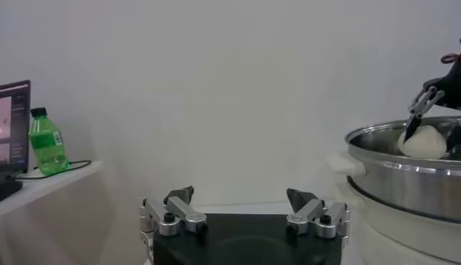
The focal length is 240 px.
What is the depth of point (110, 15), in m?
0.69
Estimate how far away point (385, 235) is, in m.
0.34
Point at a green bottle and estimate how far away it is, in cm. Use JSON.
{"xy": [47, 142], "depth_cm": 59.5}
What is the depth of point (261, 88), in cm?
64.4
